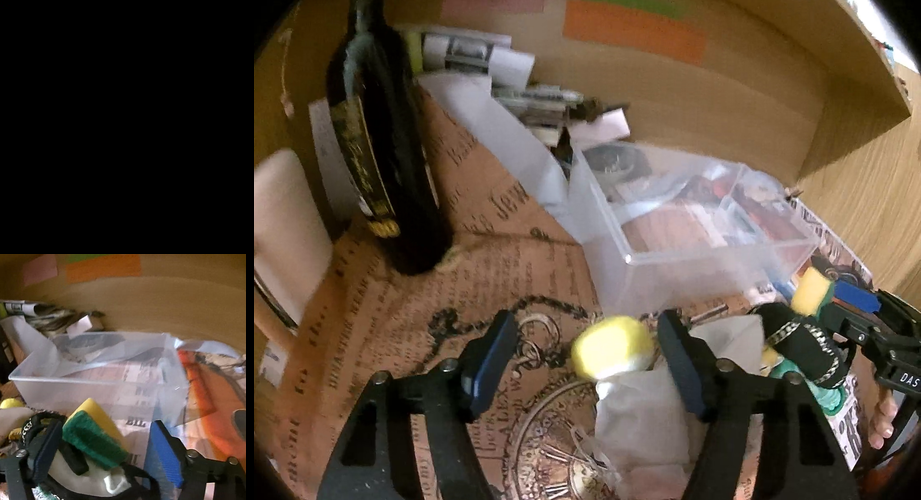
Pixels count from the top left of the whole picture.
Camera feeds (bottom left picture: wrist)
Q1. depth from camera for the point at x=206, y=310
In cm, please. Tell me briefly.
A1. The point at x=206, y=310 has a depth from the camera of 30.6 cm.

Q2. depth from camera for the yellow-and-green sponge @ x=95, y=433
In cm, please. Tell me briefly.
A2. The estimated depth of the yellow-and-green sponge @ x=95, y=433 from the camera is 12.1 cm.

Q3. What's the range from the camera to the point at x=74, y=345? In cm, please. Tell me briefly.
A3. From where the picture was taken, the point at x=74, y=345 is about 33.9 cm away.

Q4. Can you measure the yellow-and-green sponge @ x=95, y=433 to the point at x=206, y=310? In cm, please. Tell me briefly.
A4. From the yellow-and-green sponge @ x=95, y=433 to the point at x=206, y=310 it is 36.0 cm.

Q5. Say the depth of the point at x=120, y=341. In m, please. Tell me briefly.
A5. The point at x=120, y=341 has a depth from the camera of 0.313 m.

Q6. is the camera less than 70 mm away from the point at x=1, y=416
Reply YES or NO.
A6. NO

